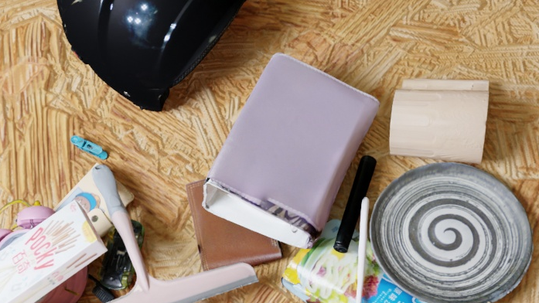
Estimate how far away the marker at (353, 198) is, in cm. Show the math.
Edges: (370, 155), (339, 252)
Real size across the line of sight: about 11.9 cm
Size in pixels = sqrt((370 - 339)^2 + (252 - 155)^2) = 102 px
Focal length: about 710 px
Depth = focal length * real size / size in pixels = 710 * 11.9 / 102 = 82.8 cm
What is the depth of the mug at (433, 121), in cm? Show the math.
Edges: (390, 120), (486, 120)
Real size across the line of sight: about 11.4 cm
Size in pixels = 486 - 390 = 96 px
Depth = focal length * real size / size in pixels = 710 * 11.4 / 96 = 84.3 cm
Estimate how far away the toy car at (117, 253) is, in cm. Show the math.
Edges: (132, 219), (115, 290)
Real size across the line of sight: about 9.2 cm
Size in pixels = sqrt((132 - 115)^2 + (290 - 219)^2) = 73 px
Depth = focal length * real size / size in pixels = 710 * 9.2 / 73 = 89.5 cm
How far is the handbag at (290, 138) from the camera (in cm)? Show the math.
Edges: (326, 73), (252, 231)
Real size across the line of sight: about 20.6 cm
Size in pixels = sqrt((326 - 252)^2 + (231 - 73)^2) = 174 px
Depth = focal length * real size / size in pixels = 710 * 20.6 / 174 = 84.1 cm
